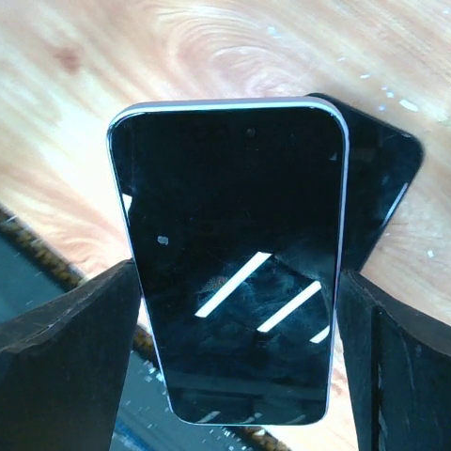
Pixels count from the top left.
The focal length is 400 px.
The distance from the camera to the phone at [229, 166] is 11.9 centimetres.
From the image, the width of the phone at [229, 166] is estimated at 6.9 centimetres.
